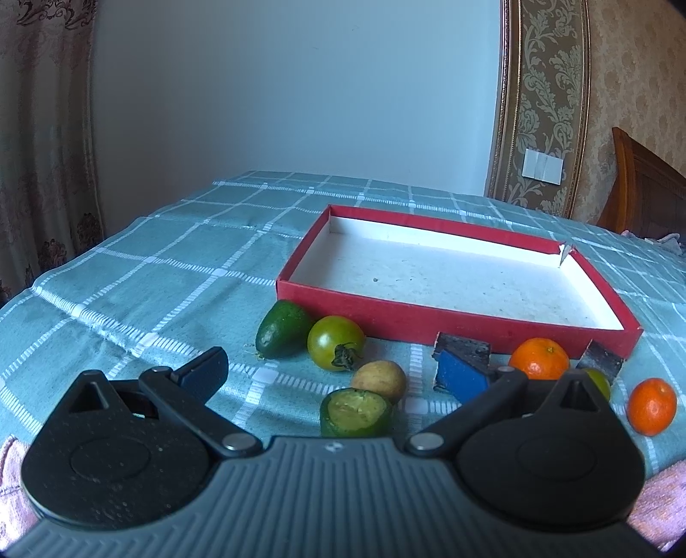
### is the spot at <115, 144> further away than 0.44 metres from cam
yes

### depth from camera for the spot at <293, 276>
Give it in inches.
9.7 inches

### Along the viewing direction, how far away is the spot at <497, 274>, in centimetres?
31.3 centimetres

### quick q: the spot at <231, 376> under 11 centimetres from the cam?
no

